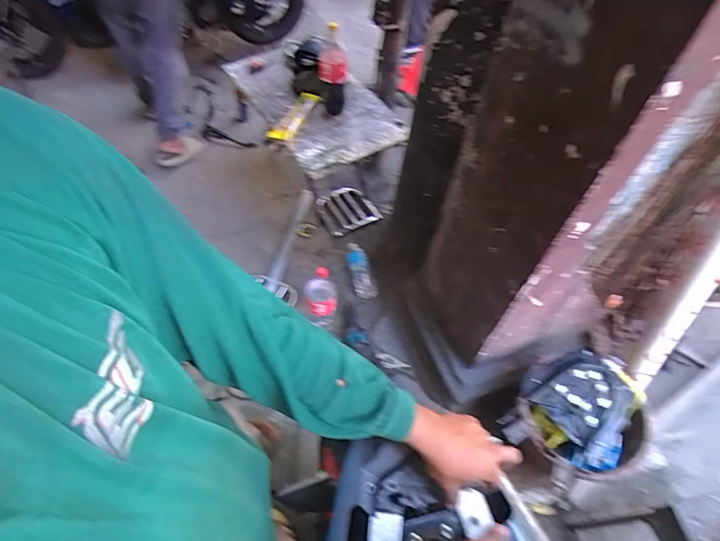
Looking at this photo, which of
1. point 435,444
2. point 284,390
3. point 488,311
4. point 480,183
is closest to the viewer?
point 284,390

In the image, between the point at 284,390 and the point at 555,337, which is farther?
the point at 555,337

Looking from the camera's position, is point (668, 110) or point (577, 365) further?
point (577, 365)

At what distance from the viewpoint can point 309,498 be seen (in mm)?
671

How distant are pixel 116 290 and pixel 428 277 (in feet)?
4.70

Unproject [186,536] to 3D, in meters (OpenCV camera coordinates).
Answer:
(-0.115, 0.176, 0.293)

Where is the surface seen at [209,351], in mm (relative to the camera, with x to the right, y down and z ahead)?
(-140, 75, 410)

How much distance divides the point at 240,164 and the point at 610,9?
1.84m

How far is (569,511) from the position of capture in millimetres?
1380

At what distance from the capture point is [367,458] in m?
0.60

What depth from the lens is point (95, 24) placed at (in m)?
2.14

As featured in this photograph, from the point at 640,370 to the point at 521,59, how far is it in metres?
1.00

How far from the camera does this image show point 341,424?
49.7 cm

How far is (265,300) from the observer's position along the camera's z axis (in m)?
0.46

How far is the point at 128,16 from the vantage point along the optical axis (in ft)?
6.13

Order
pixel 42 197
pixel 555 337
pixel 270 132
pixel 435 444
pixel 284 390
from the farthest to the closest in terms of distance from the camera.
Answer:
pixel 270 132, pixel 555 337, pixel 435 444, pixel 284 390, pixel 42 197

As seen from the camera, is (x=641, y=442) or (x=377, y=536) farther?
(x=641, y=442)

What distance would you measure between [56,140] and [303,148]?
1430mm

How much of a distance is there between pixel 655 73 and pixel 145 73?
217.7cm

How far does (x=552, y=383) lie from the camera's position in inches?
51.01

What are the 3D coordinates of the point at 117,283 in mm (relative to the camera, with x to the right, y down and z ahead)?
(-151, 8, 276)

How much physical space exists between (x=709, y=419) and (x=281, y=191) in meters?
1.93

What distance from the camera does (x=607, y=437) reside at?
122.7cm
